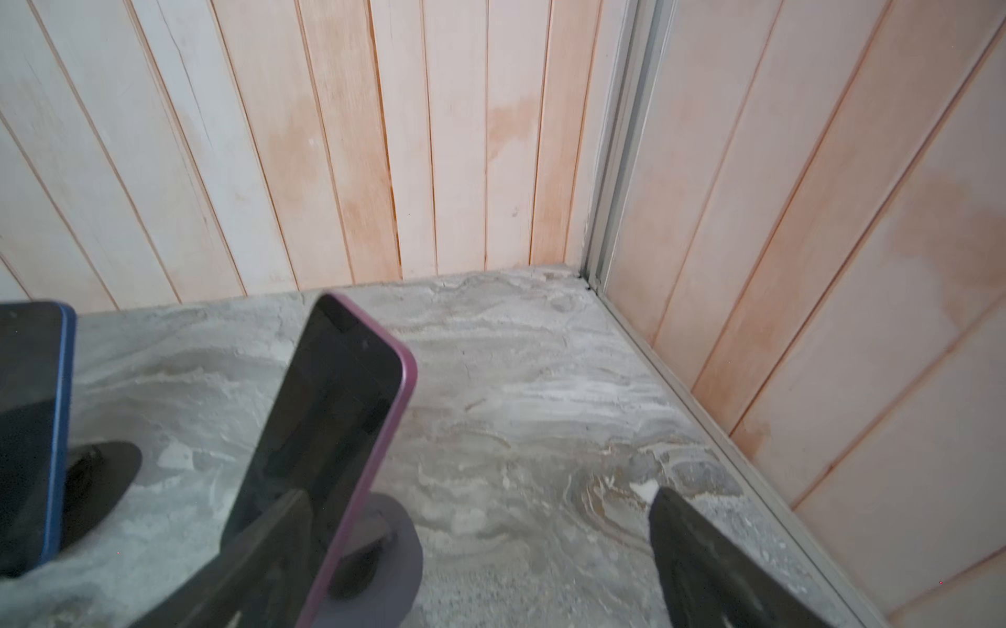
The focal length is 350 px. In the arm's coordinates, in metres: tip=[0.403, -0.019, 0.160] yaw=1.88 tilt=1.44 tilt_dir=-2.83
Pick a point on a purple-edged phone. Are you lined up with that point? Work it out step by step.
Purple-edged phone: pixel (326, 414)
Going straight down, the gripper lands: below the picture
Gap right in the picture ≈ -0.064 m
Gap up in the picture ≈ 0.053 m
Picture right, in the arm's axes = (cos(yaw), sin(yaw)) = (cos(1.88), sin(1.88)) = (-0.304, 0.953)
Picture up, in the arm's axes = (-sin(yaw), cos(yaw)) = (-0.953, -0.304)
Move = gap right * picture right + gap up * picture up = -0.064 * (-0.304, 0.953) + 0.053 * (-0.953, -0.304) = (-0.031, -0.077) m
Target = tip + move = (0.403, -0.019) + (-0.031, -0.077) = (0.372, -0.096) m
Length of the move = sqrt((-0.031)^2 + (-0.077)^2) = 0.083 m
Lined up (within 0.02 m)? 0.083 >= 0.02, so no
